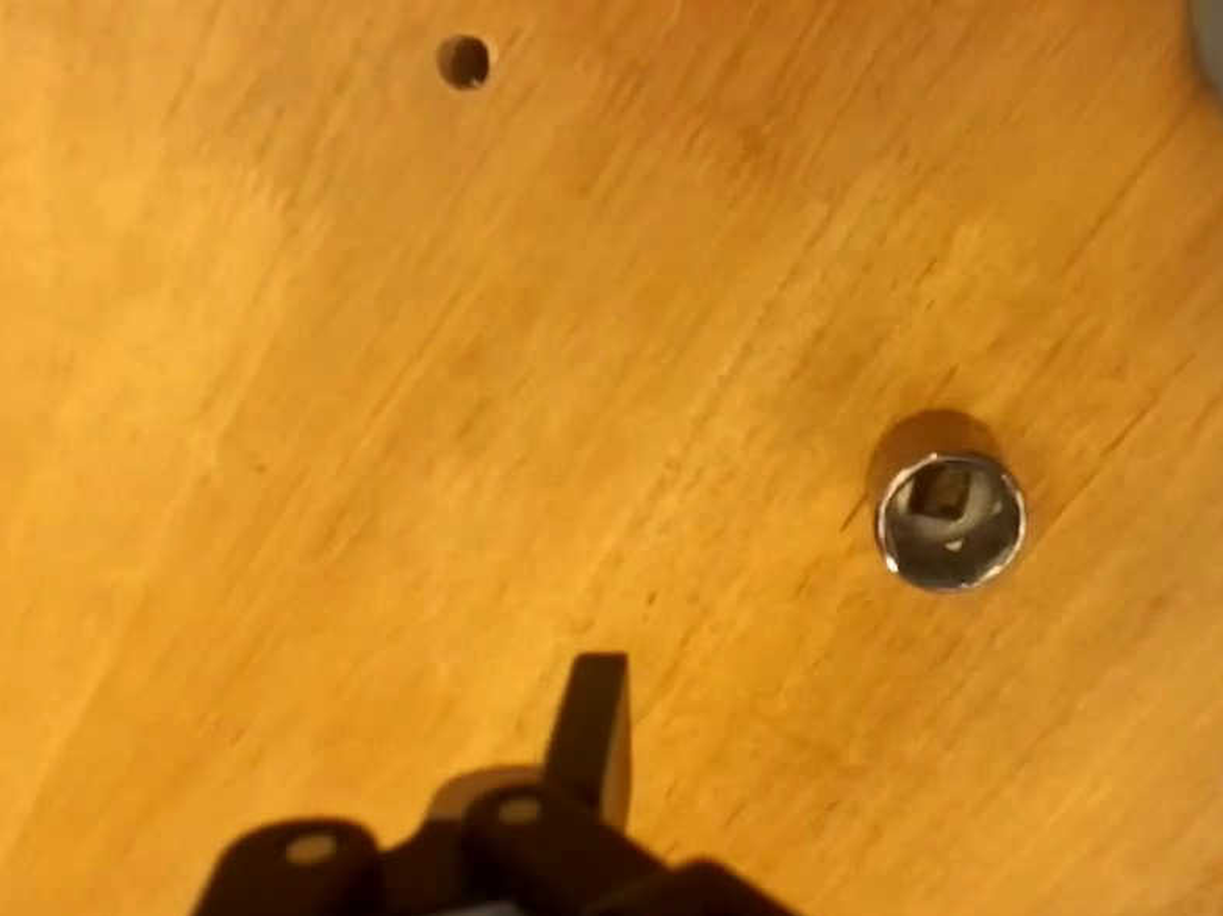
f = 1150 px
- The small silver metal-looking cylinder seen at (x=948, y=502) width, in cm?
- 2.7 cm
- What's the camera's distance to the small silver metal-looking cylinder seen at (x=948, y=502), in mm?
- 217 mm
